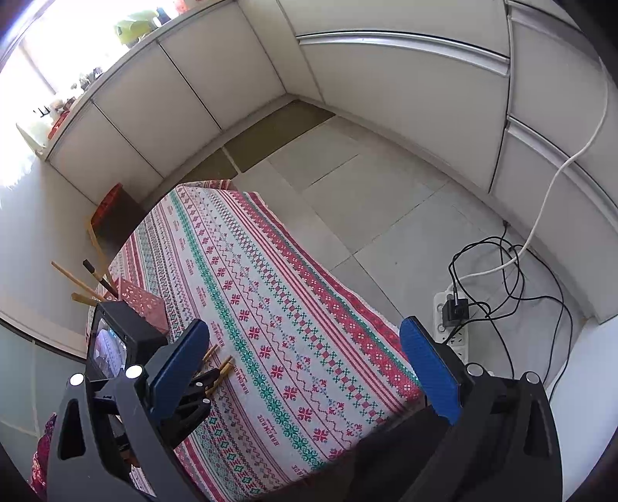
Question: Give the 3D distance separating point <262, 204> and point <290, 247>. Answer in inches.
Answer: ~5.2 in

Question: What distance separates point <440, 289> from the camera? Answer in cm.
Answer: ~45.2 cm

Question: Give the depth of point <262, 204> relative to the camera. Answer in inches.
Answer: ~16.7 in

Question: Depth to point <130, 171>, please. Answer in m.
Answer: ~0.930 m

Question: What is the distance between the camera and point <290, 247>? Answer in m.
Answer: ~0.335 m

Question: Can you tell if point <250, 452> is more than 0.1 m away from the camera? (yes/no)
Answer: yes

